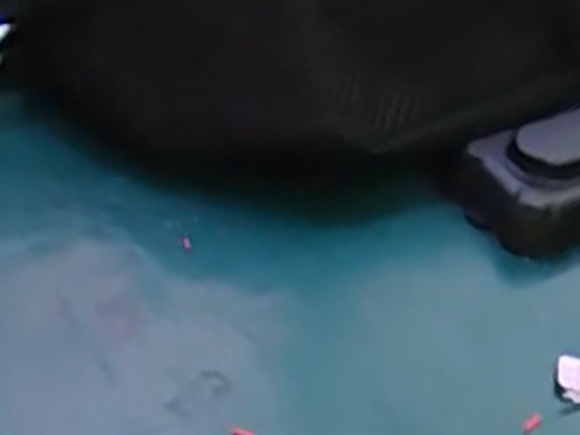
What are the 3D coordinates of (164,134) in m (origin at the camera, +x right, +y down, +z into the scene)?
(-0.043, -0.028, 0.378)

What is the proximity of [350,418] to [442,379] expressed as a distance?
0.03 metres

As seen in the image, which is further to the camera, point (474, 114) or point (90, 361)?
point (474, 114)

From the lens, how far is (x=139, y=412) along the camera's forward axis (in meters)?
0.31

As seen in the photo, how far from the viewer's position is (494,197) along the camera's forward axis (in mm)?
377

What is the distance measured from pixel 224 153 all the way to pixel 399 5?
0.261ft

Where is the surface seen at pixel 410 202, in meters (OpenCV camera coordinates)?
(0.042, -0.005, 0.386)

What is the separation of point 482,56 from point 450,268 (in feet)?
0.27

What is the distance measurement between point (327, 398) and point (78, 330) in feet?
0.26

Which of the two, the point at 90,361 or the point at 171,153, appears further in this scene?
the point at 171,153

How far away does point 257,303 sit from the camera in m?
0.35

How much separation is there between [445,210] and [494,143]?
0.03 m

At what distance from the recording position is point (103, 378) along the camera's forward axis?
0.32 meters

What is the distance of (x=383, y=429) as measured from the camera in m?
0.30

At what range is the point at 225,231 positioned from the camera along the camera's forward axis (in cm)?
37.3

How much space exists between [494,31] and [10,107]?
0.18 m

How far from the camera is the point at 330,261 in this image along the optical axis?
367mm

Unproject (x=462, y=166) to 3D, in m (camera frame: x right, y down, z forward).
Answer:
(0.060, -0.018, 0.386)

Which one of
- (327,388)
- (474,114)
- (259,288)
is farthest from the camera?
(474,114)

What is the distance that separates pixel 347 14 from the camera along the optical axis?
1.241 feet

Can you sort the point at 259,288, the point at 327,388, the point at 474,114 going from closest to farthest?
the point at 327,388
the point at 259,288
the point at 474,114

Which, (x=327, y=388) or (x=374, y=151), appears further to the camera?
(x=374, y=151)

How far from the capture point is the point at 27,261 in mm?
361
